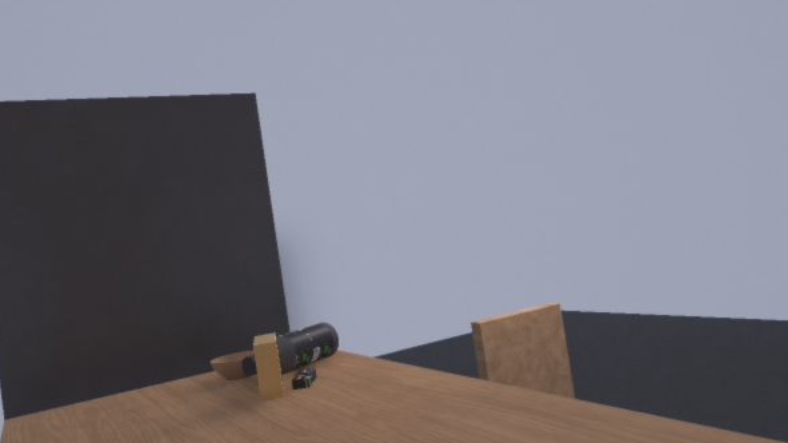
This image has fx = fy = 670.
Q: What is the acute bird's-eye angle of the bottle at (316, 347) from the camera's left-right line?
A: 58°
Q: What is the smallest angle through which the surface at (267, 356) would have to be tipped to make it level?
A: 90°
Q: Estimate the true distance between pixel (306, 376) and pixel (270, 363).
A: 7.2 cm
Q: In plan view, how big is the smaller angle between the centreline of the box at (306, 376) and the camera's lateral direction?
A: 88°
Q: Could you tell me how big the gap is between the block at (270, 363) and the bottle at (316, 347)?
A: 1.1 cm
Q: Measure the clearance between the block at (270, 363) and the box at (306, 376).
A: 1.3 cm
